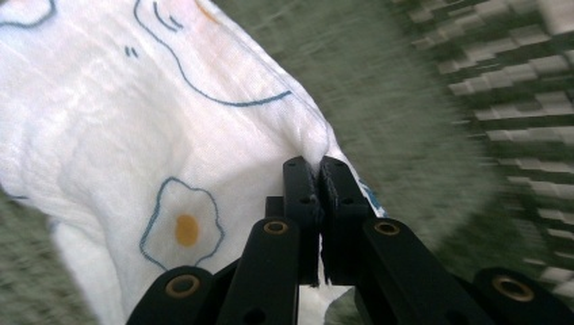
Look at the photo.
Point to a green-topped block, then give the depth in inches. I don't see the green-topped block anywhere in the frame.
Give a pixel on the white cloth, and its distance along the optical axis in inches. (x=137, y=150), 4.5 in
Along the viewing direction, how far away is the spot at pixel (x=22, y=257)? 5.2 in
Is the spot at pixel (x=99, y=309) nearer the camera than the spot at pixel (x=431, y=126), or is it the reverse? the spot at pixel (x=99, y=309)
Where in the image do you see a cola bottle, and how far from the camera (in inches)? I don't see any cola bottle in this image.
